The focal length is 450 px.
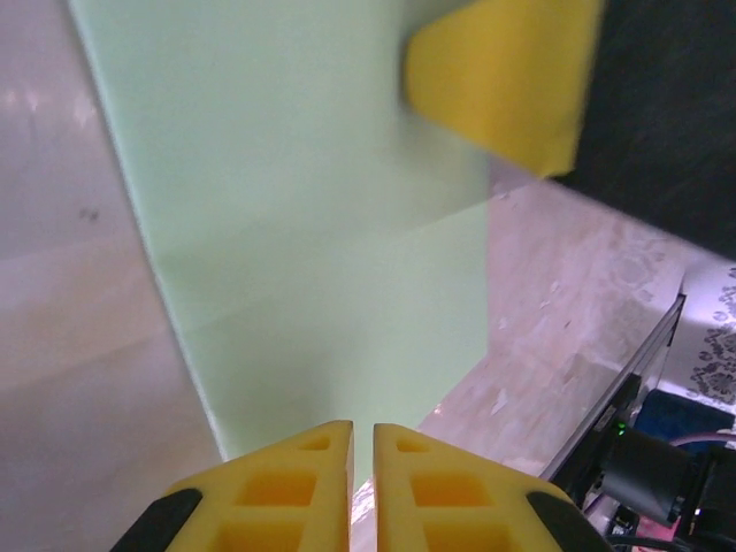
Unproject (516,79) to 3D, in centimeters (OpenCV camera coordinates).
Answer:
(2.6, -3.3, 7.4)

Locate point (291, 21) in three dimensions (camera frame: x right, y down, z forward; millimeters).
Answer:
(-11, -42, 73)

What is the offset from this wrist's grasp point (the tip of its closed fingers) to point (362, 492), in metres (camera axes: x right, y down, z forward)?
(0.000, 0.028, 0.038)

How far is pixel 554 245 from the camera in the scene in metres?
0.189

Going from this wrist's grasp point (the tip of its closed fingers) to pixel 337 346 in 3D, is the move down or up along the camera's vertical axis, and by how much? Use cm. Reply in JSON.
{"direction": "up", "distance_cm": 1.9}

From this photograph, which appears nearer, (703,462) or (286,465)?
(286,465)

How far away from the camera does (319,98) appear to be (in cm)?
8.2

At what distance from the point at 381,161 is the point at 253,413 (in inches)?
2.34

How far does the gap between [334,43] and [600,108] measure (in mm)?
46

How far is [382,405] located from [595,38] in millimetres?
97

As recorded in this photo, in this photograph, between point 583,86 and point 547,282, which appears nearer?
point 583,86

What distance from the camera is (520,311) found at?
182 mm

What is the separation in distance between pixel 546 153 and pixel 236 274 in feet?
0.185

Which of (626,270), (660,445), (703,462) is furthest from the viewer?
(660,445)

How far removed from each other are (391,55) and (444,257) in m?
0.056

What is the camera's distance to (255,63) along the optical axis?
0.233ft

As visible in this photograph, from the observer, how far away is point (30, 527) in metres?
0.066

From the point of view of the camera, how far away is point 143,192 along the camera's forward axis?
64 millimetres

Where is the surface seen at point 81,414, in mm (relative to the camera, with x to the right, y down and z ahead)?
(-42, 20, 67)

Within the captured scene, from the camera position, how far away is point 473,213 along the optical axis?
0.436 ft

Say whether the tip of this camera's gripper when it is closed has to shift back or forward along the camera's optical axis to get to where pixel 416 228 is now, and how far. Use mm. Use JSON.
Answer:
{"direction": "forward", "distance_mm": 21}

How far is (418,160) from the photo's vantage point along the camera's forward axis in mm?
107

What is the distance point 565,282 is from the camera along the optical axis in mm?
213

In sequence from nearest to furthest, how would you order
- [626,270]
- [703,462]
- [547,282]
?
[547,282]
[626,270]
[703,462]

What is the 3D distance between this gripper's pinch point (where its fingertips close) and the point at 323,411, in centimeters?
1.7
